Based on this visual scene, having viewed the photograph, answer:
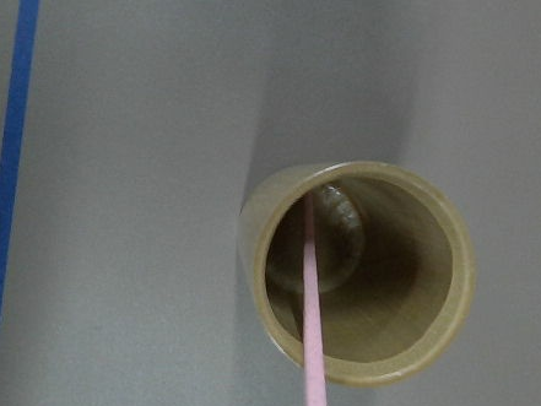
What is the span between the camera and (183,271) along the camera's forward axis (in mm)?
324

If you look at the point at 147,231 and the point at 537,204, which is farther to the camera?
the point at 537,204

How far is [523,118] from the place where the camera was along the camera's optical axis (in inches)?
13.37

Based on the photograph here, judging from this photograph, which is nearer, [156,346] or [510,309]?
[156,346]

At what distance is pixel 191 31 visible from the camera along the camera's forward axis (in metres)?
0.316

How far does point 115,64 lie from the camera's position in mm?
313

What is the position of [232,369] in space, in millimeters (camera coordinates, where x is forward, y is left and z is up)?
(330, 22, -98)

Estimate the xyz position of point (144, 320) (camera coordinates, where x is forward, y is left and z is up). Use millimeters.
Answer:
(323, 72, -67)

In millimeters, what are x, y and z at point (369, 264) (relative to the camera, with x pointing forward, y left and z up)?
(305, -54, -33)

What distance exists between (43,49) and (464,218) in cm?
25.8

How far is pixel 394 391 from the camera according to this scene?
1.120 feet

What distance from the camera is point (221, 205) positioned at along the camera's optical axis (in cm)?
32.4

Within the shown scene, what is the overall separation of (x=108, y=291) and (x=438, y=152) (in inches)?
8.15

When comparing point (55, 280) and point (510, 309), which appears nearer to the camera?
point (55, 280)

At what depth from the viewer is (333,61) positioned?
0.326 m

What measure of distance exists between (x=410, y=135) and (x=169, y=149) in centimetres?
13.9

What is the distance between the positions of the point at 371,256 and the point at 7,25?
231mm

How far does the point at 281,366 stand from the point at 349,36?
0.196m

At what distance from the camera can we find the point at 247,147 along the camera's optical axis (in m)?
0.323

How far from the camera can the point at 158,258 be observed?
12.66 inches

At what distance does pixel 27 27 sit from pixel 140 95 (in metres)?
0.068
